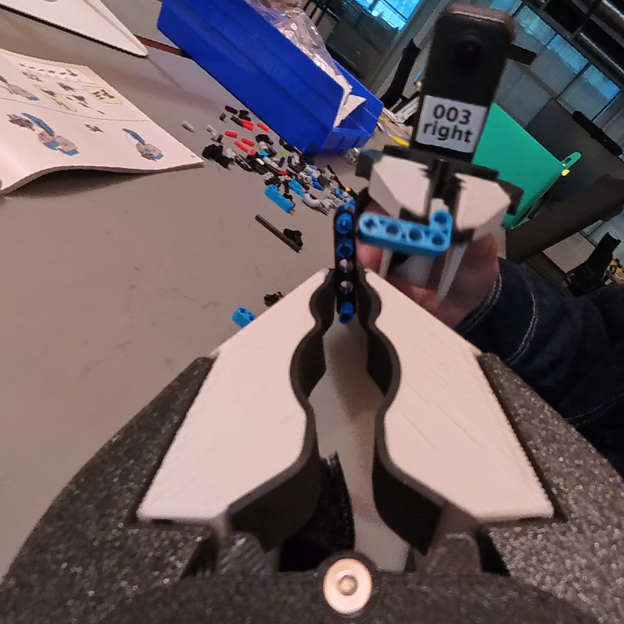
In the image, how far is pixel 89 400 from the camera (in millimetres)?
179

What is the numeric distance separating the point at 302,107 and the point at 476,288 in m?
0.385

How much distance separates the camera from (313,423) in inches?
3.11

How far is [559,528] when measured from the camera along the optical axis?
0.058 m

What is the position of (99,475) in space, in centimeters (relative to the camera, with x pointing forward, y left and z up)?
(7.3, 3.4, -2.7)

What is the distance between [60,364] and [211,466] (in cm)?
14.0

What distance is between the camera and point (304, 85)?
53.6 centimetres

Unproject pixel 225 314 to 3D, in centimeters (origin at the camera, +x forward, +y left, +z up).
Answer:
(26.1, 5.0, -0.2)

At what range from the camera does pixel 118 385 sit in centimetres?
19.1

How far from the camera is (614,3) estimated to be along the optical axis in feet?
14.589

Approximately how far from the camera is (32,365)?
6.97 inches

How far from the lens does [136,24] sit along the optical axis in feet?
1.819

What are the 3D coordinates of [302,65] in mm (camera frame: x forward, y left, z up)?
(527, 8, 305)

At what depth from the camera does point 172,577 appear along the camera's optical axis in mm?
58
